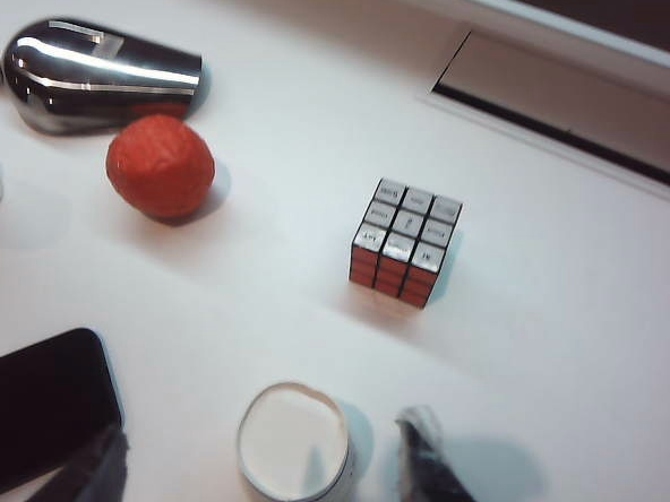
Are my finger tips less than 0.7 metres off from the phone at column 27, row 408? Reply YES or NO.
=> YES
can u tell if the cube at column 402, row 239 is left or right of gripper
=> Right
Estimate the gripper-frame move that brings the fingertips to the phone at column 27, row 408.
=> 0.173 metres left, 0.183 metres down, 0.151 metres forward
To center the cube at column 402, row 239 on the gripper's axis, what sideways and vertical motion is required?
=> 0.060 metres right, 0.095 metres down
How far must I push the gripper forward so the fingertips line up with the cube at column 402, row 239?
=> 0.215 metres
